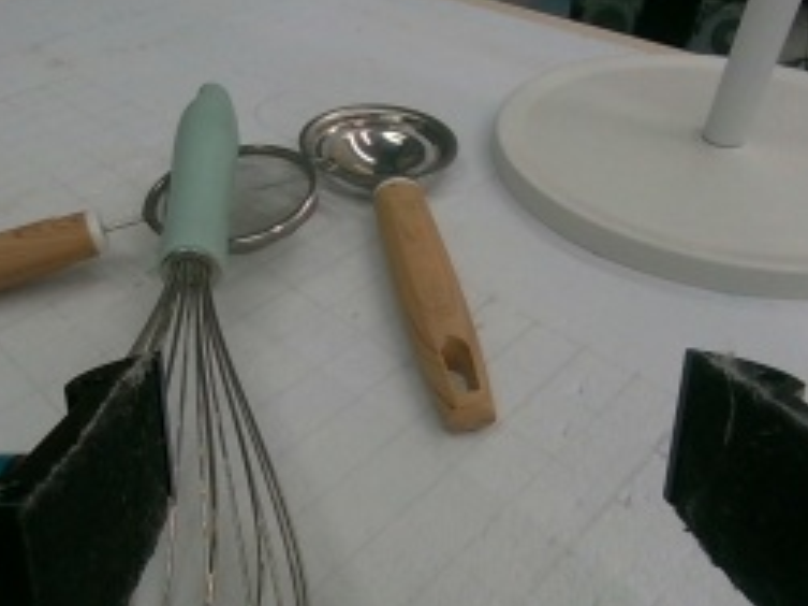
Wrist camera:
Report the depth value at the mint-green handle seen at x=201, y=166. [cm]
Depth: 24.2 centimeters.
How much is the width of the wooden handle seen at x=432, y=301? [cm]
Around 2.0 centimeters across.
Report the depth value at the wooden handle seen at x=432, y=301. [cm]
Its depth is about 22.9 centimeters.
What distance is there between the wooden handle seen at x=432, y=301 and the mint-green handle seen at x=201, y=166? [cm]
About 9.3 centimeters, straight-line.
